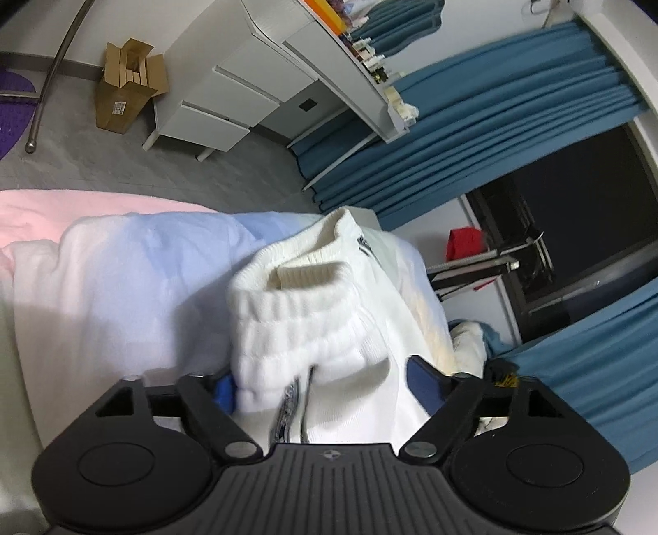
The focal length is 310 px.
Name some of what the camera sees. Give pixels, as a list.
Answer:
- bunched ribbed hem [296, 321]
- bed [123, 255]

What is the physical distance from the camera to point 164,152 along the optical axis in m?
1.070

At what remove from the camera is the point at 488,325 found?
1557 mm

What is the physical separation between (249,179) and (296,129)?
642 millimetres

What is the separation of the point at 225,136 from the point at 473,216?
1432 millimetres

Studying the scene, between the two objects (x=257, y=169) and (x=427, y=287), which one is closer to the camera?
(x=427, y=287)

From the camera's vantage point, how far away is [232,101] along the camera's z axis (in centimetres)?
92.1

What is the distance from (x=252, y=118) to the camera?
1.069 metres

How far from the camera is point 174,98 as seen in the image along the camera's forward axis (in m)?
0.833

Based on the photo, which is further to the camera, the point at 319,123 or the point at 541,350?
the point at 319,123

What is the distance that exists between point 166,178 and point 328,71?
0.752 m

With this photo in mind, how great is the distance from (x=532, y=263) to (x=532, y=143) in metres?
0.738

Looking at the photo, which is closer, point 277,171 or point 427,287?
point 427,287

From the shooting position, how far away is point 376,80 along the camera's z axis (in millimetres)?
1344

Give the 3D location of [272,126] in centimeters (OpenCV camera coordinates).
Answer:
(-37.8, -102.2, 175.3)

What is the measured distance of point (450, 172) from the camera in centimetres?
164.1

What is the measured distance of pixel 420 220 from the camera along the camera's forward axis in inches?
72.41

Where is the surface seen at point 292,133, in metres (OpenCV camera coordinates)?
(-0.270, -1.042, 1.904)
